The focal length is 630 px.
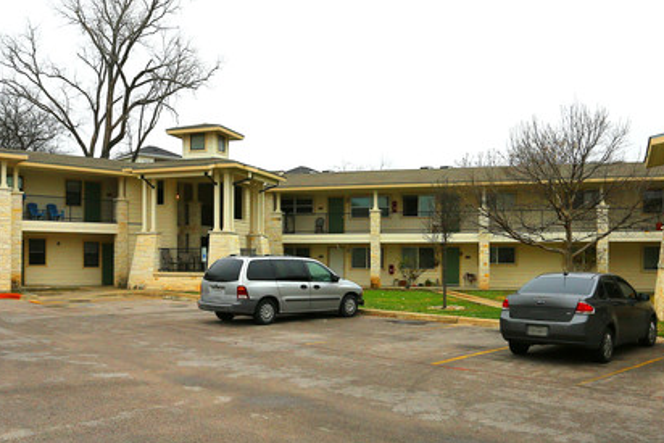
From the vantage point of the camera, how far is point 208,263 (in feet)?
91.1

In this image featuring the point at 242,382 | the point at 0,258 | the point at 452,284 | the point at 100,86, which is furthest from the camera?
the point at 100,86

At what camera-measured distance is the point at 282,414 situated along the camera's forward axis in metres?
6.98

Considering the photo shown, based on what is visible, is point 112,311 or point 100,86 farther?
point 100,86

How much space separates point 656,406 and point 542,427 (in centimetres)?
211

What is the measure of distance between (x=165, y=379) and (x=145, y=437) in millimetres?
2944

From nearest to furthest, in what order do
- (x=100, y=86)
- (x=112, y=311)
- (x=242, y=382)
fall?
1. (x=242, y=382)
2. (x=112, y=311)
3. (x=100, y=86)

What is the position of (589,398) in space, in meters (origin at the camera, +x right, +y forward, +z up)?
(3.30, 8.28, -2.28)

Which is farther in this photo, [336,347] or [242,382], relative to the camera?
[336,347]

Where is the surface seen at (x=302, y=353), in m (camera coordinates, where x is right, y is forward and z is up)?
(-0.55, 11.55, -2.42)

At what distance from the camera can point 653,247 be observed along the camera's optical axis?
1265 inches

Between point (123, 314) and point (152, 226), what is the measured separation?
11.5 metres

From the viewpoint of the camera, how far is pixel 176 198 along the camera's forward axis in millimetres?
30503

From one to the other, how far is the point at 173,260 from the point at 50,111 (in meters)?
17.8

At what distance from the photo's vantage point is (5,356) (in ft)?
34.0

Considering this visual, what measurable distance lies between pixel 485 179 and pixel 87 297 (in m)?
18.1

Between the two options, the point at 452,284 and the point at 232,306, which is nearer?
the point at 232,306

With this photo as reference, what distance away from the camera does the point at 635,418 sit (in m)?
7.33

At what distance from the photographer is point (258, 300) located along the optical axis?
15881mm

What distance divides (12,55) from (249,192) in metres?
20.5

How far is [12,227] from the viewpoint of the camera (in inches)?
1031

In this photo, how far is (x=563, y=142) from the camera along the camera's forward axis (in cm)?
2054

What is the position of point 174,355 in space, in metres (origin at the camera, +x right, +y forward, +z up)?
(-2.76, 11.01, -2.35)
